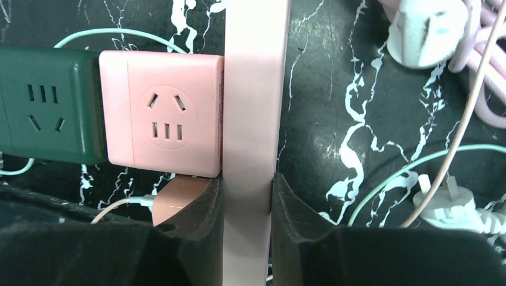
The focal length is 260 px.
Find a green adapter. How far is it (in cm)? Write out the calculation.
Location: (51, 112)
Opposite edges: (53, 48), (53, 159)
Span in the image = 159 - 48 = 111 px
True span ≈ 5.4 cm
Distance = focal length · true span / span in the image = 260 · 5.4 / 111 = 12.6 cm
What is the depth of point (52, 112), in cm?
12.2
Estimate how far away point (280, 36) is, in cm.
11.0
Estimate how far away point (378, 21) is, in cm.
17.0
